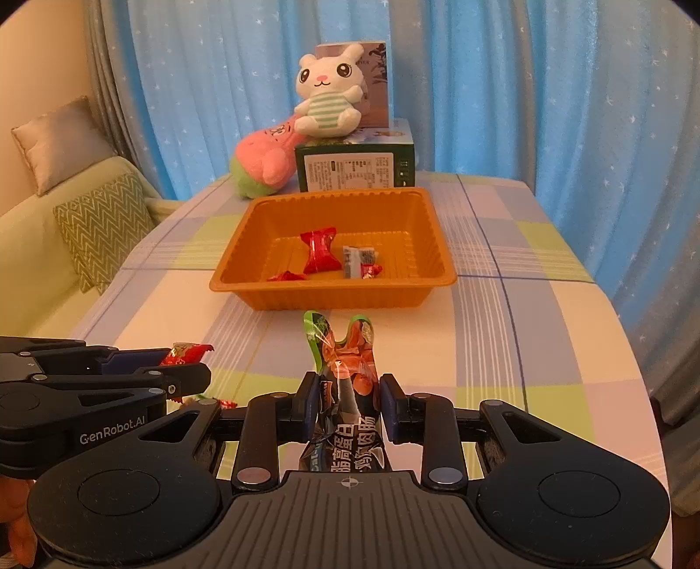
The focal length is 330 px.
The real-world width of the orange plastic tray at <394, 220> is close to twenty-seven centimetres.
